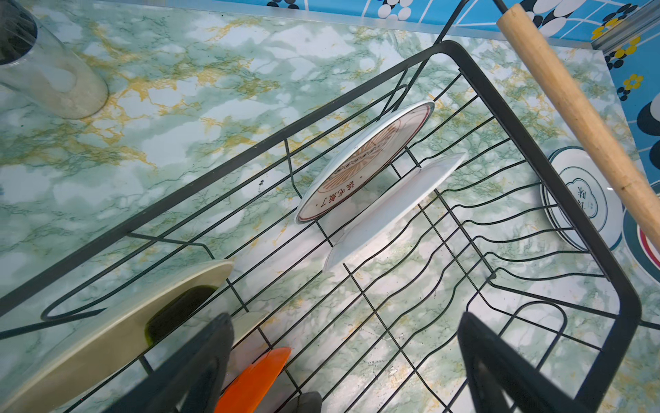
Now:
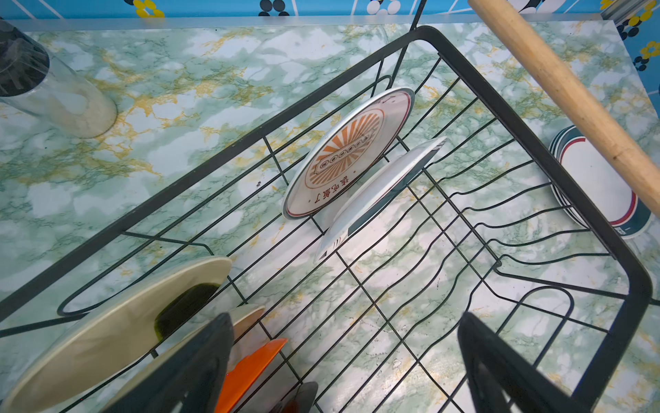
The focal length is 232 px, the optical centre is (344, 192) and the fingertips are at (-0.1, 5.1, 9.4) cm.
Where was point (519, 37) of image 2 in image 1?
[545, 64]
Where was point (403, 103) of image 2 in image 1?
[421, 116]
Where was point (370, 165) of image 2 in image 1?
[377, 172]
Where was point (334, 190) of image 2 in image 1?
[340, 195]
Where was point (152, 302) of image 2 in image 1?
[151, 308]
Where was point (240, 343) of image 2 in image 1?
[236, 349]
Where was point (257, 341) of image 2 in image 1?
[254, 347]
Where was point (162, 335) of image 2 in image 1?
[152, 340]
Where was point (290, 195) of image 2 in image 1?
[307, 202]
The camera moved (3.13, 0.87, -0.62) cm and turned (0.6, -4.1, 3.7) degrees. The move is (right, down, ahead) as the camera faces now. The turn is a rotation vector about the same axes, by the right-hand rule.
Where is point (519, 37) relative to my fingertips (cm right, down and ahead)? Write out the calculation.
In image 1: (545, 64)
Lens distortion: small
Without the rotation = (545, 64) rotated by (-0.6, 4.1, -3.7) degrees = (565, 45)
Disparity in x = 565 - 519 = 46 px
Pixels from centre = 565 - 344 = 221 px
Depth = (focal length × move right - pixels from centre × move ahead) / disparity = (232 × 3.13 - 221 × (-0.62)) / 46 = (726.16 - (-137.02)) / 46 = 863.18 / 46 = 18.8 cm
Right of the camera ≈ 14.3 cm
Down from the camera ≈ -11.7 cm
Offset = (right, down, depth) - fingertips = (14.3, -11.7, 18.8) - (-0.1, 5.1, 9.4) = (14.4, -16.8, 9.4) cm
Between the fingers? no
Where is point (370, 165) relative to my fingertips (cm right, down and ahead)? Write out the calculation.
In image 1: (377, 172)
Lens distortion: small
Without the rotation = (377, 172) rotated by (-0.6, 4.1, -3.7) degrees = (393, 172)
Disparity in x = 393 - 370 = 23 px
Pixels from centre = 393 - 344 = 49 px
Depth = (focal length × move right - pixels from centre × move ahead) / disparity = (232 × 3.13 - 49 × (-0.62)) / 23 = (726.16 - (-30.38)) / 23 = 756.54 / 23 = 32.9 cm
Right of the camera ≈ 3.7 cm
Down from the camera ≈ -3.5 cm
Offset = (right, down, depth) - fingertips = (3.7, -3.5, 32.9) - (-0.1, 5.1, 9.4) = (3.8, -8.6, 23.5) cm
Between the fingers? no
